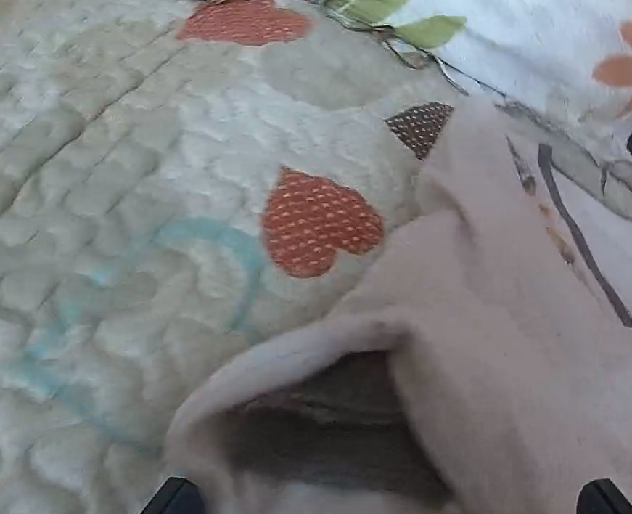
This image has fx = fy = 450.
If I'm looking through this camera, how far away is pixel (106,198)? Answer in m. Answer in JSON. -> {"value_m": 0.168}
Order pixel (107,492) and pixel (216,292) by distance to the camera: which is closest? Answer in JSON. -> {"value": "pixel (107,492)"}
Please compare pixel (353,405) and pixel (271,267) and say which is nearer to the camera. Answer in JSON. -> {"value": "pixel (353,405)"}
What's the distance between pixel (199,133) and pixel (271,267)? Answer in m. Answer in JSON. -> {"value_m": 0.082}
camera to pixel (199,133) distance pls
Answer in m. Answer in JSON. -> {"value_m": 0.206}
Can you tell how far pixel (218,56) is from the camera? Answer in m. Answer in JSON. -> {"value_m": 0.246}
